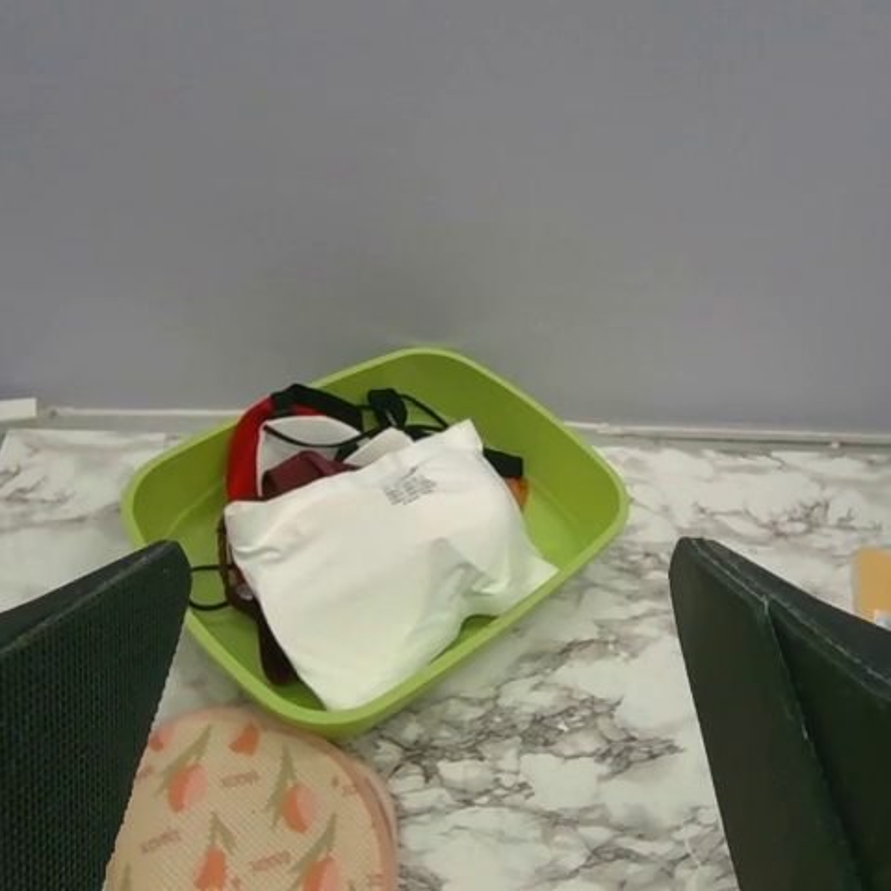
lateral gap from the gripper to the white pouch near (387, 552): 4.9 cm to the left
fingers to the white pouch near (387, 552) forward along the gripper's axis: 23.7 cm
